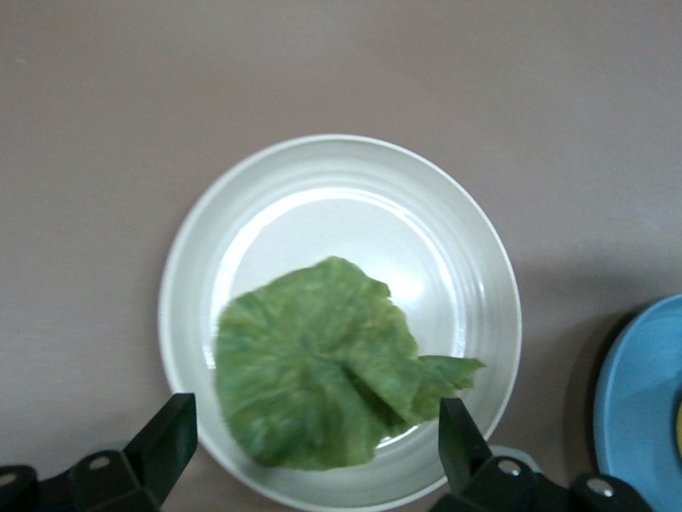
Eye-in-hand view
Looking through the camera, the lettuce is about 21.6cm away.
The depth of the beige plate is 24.4cm.
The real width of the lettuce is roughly 10.7cm.
